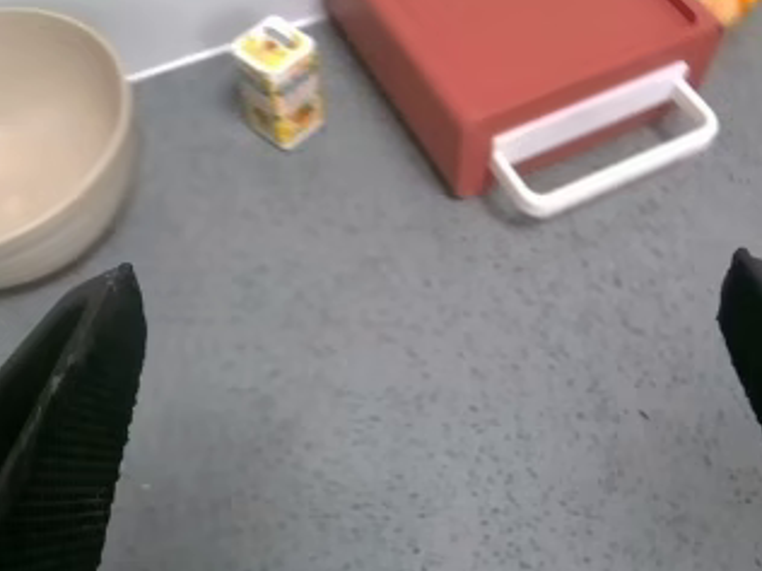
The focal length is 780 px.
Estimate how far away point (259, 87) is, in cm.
52.0
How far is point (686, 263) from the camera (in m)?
0.51
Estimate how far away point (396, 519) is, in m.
0.44
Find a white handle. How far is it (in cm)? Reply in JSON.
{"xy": [630, 99], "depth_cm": 51.9}
